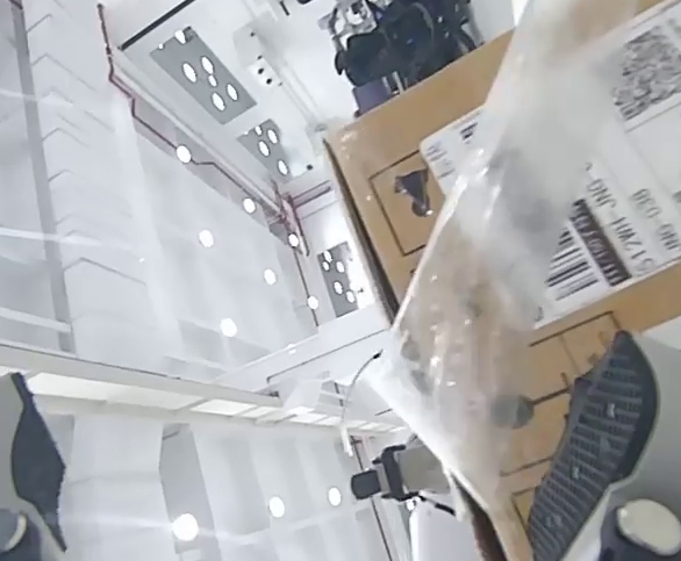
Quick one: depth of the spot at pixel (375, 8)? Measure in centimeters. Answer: 425.2
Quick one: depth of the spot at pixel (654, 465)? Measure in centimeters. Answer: 7.7
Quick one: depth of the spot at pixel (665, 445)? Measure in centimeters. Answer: 7.8
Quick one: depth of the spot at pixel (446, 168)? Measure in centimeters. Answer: 20.0
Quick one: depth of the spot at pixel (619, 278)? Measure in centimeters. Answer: 16.5
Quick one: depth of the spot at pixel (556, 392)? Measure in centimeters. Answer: 16.1
